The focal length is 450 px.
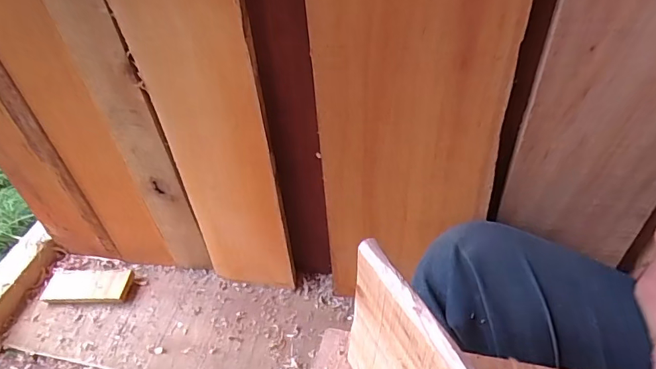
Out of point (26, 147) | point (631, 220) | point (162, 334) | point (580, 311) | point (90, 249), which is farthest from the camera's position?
point (90, 249)

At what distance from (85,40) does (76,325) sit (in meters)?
0.39

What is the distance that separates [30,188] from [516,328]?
0.60m

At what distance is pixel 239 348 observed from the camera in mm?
565

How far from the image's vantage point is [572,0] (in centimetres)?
30.9

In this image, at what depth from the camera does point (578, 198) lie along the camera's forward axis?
1.402 feet

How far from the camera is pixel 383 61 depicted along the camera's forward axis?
0.37 meters

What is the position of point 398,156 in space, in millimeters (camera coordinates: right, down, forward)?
(67, -26, 429)

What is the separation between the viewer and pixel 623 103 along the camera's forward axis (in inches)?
13.94

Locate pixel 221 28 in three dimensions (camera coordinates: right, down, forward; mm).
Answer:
(-87, -128, 371)

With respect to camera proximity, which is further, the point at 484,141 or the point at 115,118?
the point at 115,118

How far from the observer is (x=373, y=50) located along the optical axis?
0.36m

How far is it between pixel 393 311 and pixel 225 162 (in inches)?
11.34

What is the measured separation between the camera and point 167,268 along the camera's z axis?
25.96 inches

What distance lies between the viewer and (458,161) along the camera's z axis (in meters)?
0.42

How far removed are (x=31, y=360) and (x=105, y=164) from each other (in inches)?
10.84

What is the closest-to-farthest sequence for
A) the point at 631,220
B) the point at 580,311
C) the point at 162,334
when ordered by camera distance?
1. the point at 580,311
2. the point at 631,220
3. the point at 162,334

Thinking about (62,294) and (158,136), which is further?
(62,294)

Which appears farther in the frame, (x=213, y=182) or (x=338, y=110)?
(x=213, y=182)

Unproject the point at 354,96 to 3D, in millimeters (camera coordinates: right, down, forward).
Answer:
(23, -76, 393)

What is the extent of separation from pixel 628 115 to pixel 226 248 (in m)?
0.44

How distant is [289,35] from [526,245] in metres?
0.28

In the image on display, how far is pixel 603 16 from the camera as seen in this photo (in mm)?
314
